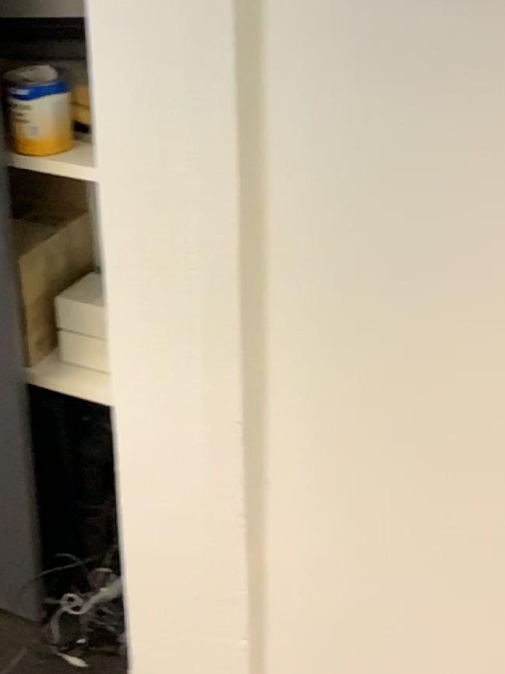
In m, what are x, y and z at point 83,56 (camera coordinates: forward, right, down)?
(1.87, -0.26, -0.43)

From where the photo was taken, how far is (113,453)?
6.40ft

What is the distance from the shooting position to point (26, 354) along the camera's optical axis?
211cm

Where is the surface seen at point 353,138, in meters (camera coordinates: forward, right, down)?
(1.53, 0.13, -0.25)

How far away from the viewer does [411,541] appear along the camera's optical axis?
1769 mm

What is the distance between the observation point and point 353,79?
1.49 meters

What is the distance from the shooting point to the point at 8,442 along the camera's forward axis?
213 cm

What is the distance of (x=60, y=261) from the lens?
208 cm

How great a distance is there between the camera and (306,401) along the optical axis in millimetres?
1745

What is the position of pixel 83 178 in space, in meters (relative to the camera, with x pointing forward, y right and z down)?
(2.07, -0.28, -0.26)

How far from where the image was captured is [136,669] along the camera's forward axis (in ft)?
6.97

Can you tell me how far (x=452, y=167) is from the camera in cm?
148
